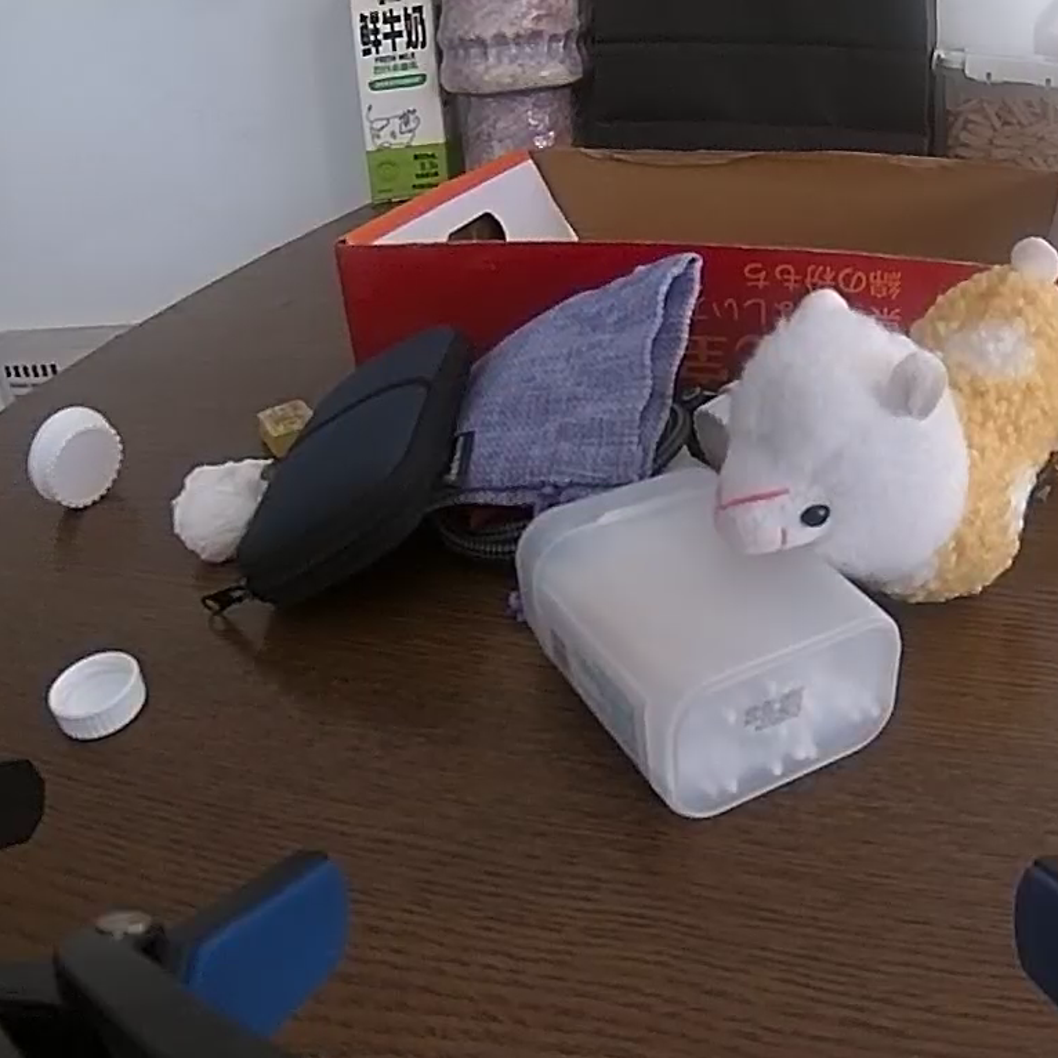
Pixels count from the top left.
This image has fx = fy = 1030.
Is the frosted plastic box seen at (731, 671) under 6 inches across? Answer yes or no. yes
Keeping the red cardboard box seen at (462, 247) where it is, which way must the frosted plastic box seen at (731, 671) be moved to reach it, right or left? left
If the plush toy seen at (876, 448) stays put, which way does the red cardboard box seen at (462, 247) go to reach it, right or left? right
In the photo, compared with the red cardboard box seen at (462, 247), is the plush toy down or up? down
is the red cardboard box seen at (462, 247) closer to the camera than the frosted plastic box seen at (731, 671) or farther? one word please farther
